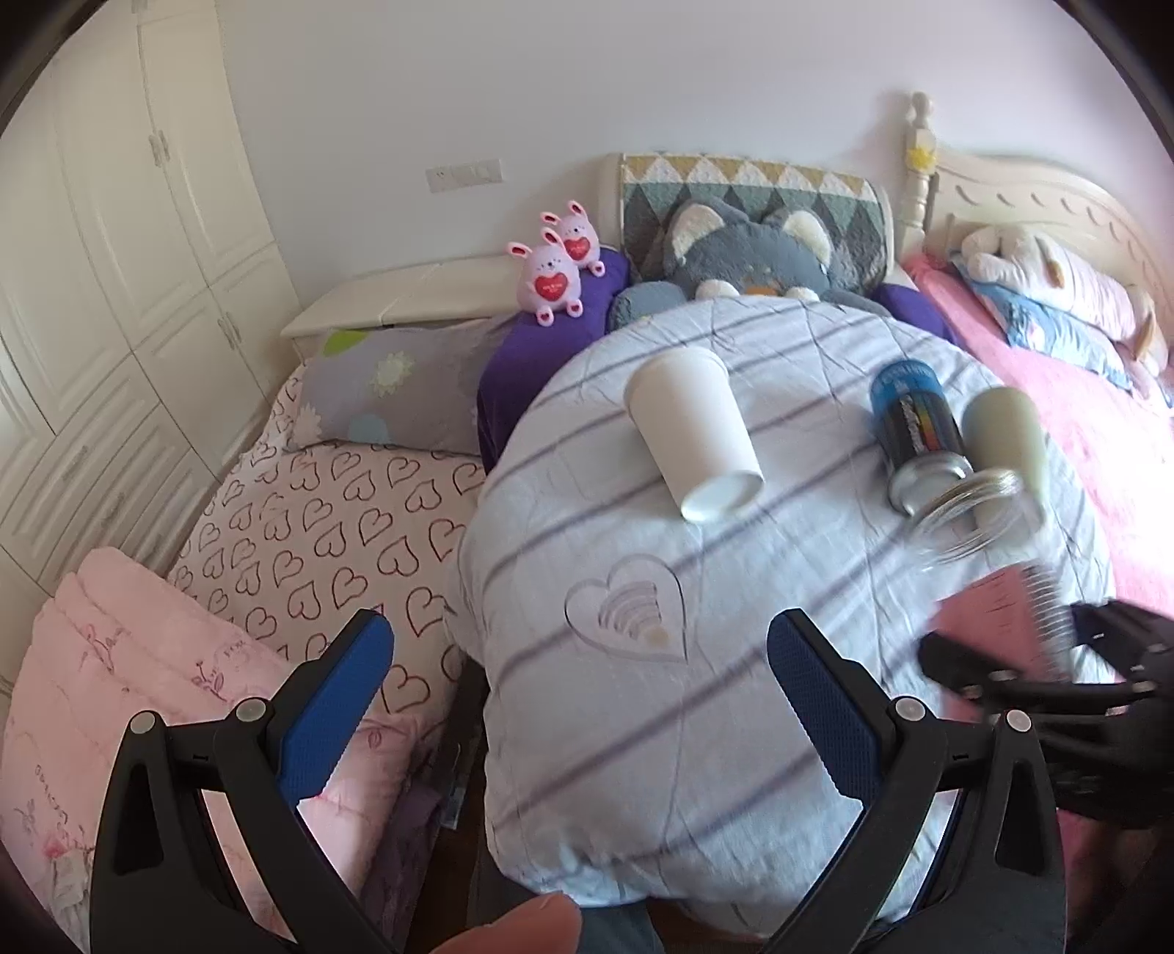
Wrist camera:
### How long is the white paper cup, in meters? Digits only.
0.107

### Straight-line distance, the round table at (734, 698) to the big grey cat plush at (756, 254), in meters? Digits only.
0.892

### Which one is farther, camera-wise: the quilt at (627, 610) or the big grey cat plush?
big grey cat plush

